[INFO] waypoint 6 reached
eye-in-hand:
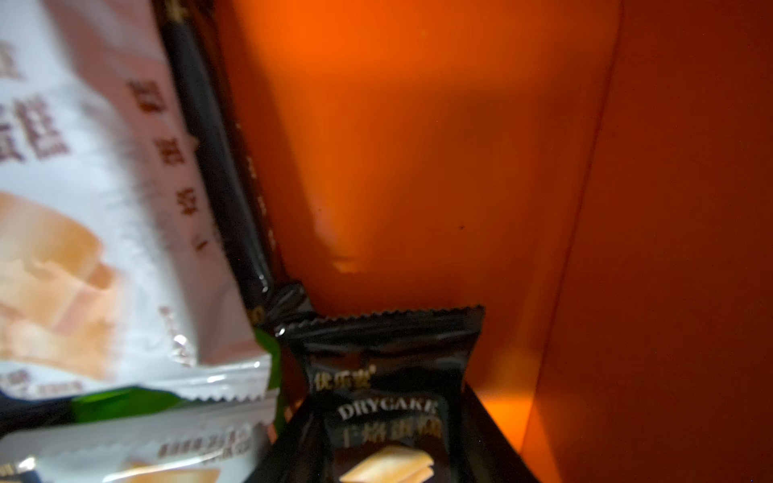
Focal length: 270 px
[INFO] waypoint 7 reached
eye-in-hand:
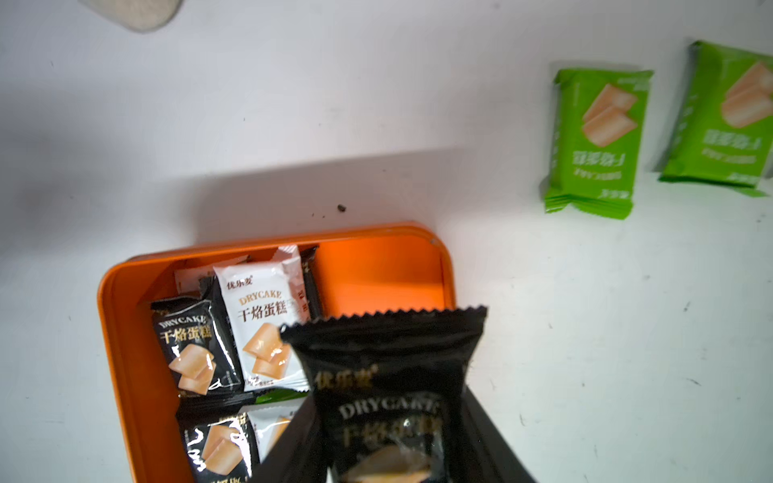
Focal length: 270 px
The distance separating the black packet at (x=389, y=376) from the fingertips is 3.4 cm.
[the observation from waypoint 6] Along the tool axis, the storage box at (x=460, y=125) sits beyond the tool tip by 0.6 cm.
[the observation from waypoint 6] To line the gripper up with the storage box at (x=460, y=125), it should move 1.7 cm right and 8.2 cm up.
